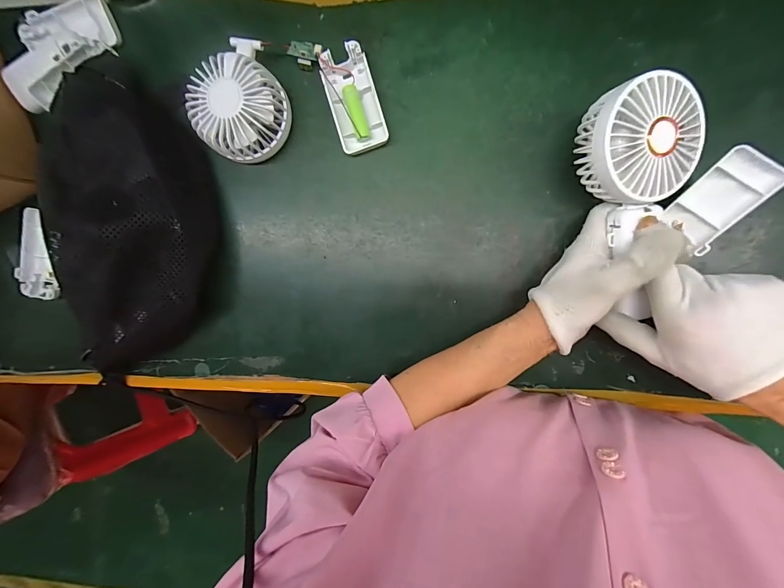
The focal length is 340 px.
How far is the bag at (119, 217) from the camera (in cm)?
32.5
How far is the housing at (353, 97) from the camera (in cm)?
32.4
